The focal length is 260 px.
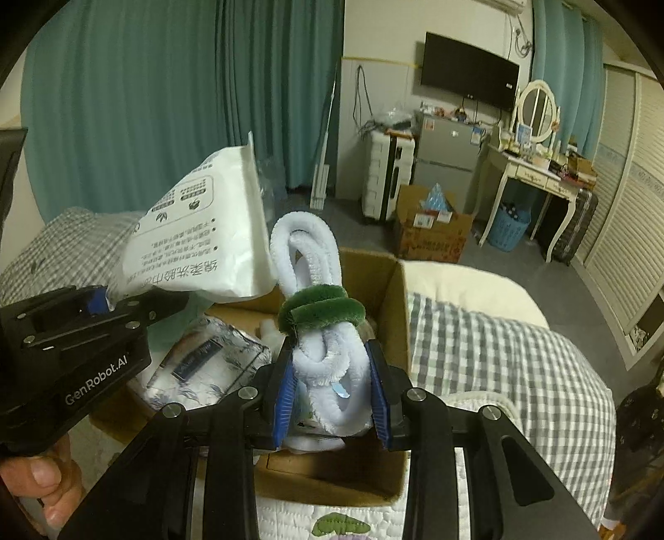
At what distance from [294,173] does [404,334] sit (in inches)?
80.01

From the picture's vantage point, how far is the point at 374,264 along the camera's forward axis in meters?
0.21

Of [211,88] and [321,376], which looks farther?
[211,88]

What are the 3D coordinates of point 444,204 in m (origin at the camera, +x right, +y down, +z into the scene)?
(0.637, -0.415, 1.299)

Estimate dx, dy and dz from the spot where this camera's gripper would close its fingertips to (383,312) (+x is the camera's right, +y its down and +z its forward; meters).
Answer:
(0.048, -0.005, 0.105)

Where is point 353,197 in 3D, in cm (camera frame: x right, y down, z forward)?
(18.1, -65.3, 200.5)

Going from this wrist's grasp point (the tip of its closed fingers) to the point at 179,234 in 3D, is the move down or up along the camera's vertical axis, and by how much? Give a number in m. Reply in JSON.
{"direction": "up", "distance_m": 0.056}

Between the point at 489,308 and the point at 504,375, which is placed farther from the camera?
the point at 489,308

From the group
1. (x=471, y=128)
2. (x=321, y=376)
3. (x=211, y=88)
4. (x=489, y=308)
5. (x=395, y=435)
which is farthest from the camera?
(x=211, y=88)

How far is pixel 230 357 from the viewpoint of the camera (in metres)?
0.19

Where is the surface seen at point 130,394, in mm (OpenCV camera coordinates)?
(-157, 91, 139)

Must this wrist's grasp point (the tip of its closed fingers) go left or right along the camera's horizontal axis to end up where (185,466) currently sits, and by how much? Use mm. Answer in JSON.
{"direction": "left", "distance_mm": 41}

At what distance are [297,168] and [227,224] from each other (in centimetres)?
205.0

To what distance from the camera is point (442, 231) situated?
1.28 metres

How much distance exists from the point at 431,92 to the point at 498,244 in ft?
3.94

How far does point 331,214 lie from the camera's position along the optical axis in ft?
6.02

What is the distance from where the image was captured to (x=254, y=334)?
0.27 meters

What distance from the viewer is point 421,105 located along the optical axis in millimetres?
1405

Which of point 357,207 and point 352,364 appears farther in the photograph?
point 357,207

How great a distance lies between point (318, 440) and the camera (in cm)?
15.8

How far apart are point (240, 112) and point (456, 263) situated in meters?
1.93

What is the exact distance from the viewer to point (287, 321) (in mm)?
107

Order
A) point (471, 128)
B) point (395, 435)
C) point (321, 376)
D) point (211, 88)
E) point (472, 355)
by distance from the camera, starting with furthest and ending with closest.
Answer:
1. point (211, 88)
2. point (471, 128)
3. point (472, 355)
4. point (321, 376)
5. point (395, 435)

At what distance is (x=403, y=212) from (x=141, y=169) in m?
1.50

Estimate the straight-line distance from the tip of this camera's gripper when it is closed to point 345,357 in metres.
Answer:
0.03

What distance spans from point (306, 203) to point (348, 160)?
473mm

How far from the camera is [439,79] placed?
1.23m
